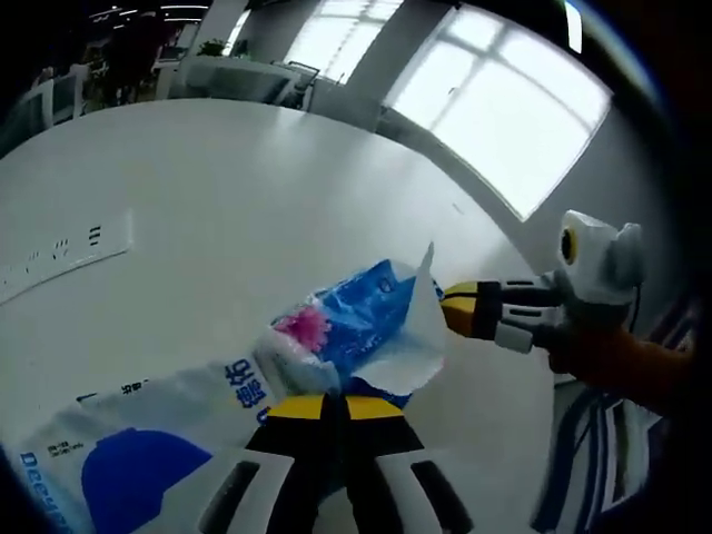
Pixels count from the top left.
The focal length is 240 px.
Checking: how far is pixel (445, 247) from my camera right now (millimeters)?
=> Roughly 377 millimeters
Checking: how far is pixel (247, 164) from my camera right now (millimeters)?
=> Roughly 279 millimeters
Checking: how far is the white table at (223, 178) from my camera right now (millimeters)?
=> Roughly 242 millimeters
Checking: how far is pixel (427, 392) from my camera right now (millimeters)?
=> Roughly 192 millimeters
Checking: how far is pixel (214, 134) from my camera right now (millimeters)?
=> Roughly 299 millimeters
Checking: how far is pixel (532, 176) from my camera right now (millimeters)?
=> Roughly 1289 millimeters
